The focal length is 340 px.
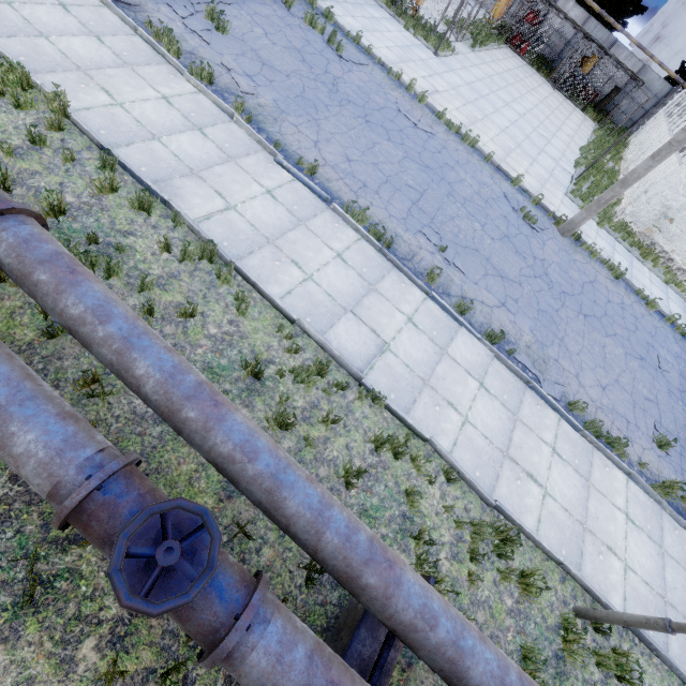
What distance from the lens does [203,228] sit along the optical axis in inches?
238

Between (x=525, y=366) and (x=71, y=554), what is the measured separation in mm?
8477

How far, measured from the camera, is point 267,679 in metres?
2.66

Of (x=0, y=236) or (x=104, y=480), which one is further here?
(x=0, y=236)

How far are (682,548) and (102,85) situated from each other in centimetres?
1516

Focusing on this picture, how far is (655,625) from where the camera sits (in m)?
4.54

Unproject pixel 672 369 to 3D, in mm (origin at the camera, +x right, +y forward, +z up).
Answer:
(10826, 11266, -863)

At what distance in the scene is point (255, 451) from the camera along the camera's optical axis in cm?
338

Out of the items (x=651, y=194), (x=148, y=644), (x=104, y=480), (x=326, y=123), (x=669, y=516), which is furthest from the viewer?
(x=651, y=194)

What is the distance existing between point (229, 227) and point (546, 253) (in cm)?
1031

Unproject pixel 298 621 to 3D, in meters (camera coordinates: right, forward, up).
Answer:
(-0.39, 3.04, -2.46)

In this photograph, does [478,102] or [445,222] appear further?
[478,102]

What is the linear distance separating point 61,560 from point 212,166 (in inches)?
263

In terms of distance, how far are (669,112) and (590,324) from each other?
25.4m

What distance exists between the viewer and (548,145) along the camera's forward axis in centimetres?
1795

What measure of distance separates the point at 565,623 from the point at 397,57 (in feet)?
62.5

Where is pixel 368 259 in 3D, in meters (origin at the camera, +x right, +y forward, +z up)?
(0.55, 7.51, 1.82)

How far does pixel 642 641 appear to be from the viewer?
571 cm

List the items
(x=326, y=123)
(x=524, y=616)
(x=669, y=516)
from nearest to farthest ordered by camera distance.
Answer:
(x=524, y=616), (x=669, y=516), (x=326, y=123)

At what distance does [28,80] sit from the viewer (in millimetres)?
5828

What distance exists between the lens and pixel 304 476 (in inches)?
139

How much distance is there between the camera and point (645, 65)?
89.0ft

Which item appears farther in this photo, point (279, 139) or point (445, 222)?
point (445, 222)
